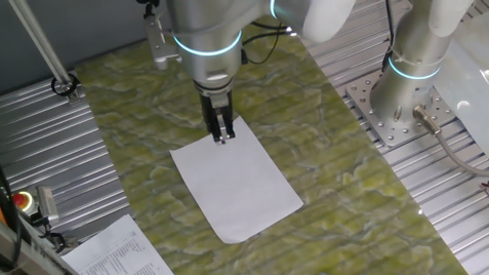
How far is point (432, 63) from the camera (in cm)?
105.3
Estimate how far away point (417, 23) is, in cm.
97.0
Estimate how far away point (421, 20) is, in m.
0.955
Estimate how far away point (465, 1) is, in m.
0.919
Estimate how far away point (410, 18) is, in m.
0.983
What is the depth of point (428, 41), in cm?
99.2
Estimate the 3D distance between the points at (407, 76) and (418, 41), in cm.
10.6
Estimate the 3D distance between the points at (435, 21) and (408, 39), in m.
0.088
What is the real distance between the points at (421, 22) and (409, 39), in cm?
5.7
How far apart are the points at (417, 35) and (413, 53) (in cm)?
5.0
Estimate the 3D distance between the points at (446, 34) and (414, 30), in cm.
6.7
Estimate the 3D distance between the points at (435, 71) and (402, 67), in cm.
8.0
